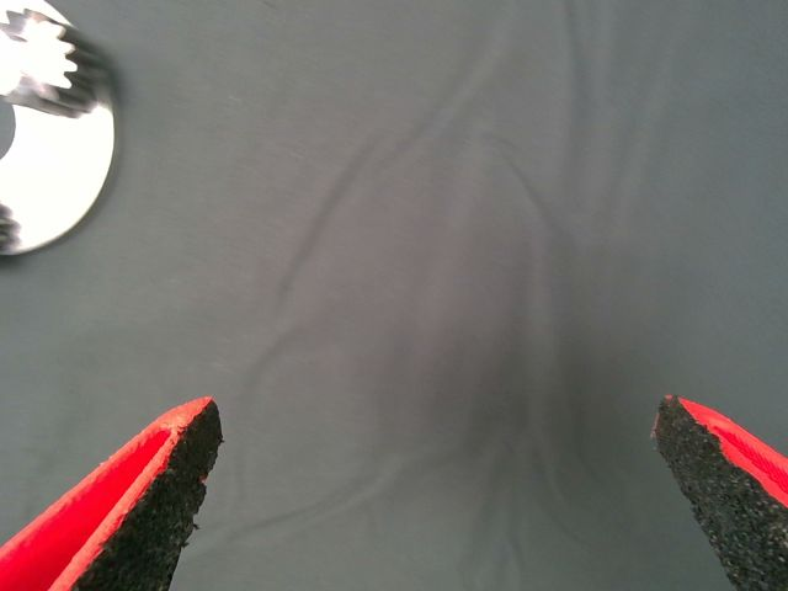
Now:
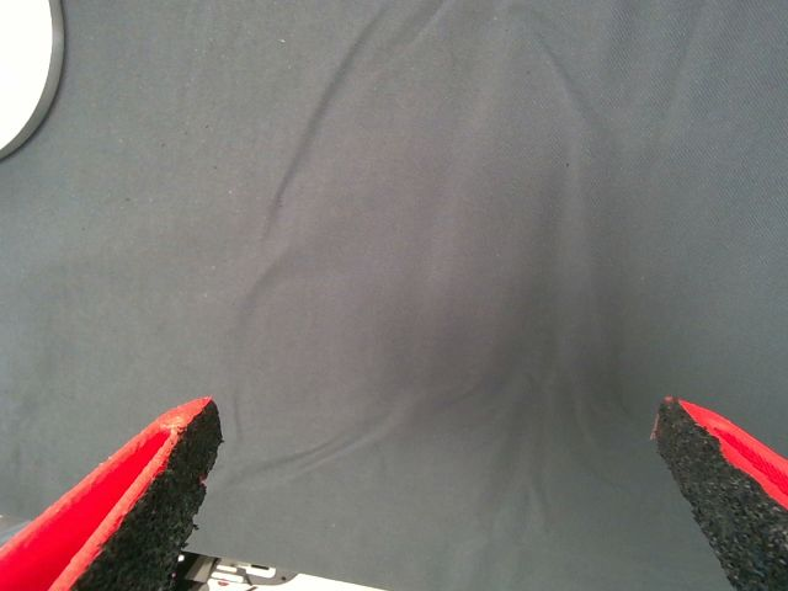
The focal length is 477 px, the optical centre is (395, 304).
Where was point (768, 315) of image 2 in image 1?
[710, 387]
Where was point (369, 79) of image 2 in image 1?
[367, 187]
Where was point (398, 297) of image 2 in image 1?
[388, 368]
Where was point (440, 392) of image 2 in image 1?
[425, 454]
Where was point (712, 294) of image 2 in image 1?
[661, 368]
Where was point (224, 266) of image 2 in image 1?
[237, 339]
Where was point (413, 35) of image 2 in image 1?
[403, 153]
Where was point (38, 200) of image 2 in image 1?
[78, 279]
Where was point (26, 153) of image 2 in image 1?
[73, 240]
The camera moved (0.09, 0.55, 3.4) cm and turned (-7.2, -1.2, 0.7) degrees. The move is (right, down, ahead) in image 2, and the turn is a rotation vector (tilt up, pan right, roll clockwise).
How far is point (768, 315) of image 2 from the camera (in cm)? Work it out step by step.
In image 1: (710, 387)
Lens distortion: small
Without the rotation = (710, 387) rotated by (7.2, 1.2, -0.7) degrees = (721, 323)
Shift in x = 721 - 768 = -47 px
Pixels from centre = 721 - 395 = 326 px
Depth = (focal length * move right - pixels from centre * move ahead) / shift = (477 * 0.09 - 326 * 3.4) / (-47) = (42.93 - 1108.4) / (-47) = -1065.47 / (-47) = 22.7 cm
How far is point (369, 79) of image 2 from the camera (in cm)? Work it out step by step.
In image 1: (367, 187)
Lens distortion: small
Without the rotation = (367, 187) rotated by (7.2, 1.2, -0.7) degrees = (374, 122)
Shift in y = 122 - 79 = 43 px
Pixels from centre = 122 - 304 = -182 px
Depth = (focal length * move down - pixels from centre * move ahead) / shift = (477 * 0.55 - (-182) * 3.4) / 43 = (262.35 - (-618.8)) / 43 = 881.15 / 43 = 20.5 cm
